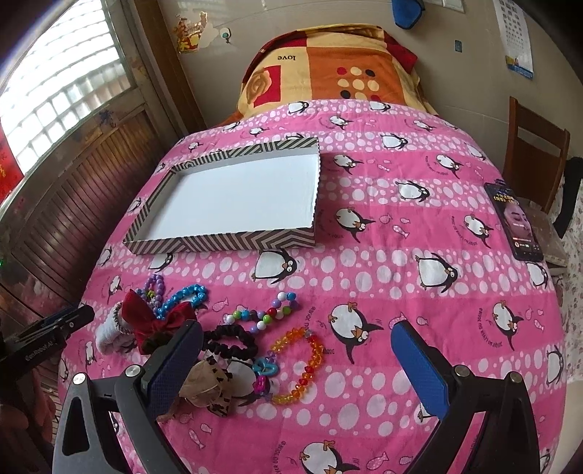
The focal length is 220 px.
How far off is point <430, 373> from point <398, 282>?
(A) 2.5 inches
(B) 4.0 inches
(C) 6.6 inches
(C) 6.6 inches

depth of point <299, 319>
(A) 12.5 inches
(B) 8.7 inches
(B) 8.7 inches

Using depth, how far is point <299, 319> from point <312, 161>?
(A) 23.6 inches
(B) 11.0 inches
(B) 11.0 inches

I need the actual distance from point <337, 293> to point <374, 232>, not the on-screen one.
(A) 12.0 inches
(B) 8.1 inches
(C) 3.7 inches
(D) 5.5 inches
(C) 3.7 inches

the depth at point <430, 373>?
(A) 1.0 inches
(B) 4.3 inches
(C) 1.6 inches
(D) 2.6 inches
(D) 2.6 inches

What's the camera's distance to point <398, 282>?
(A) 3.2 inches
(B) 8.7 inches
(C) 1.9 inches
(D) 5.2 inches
(B) 8.7 inches

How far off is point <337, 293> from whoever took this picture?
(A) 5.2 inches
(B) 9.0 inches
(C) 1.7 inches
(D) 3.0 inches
(B) 9.0 inches

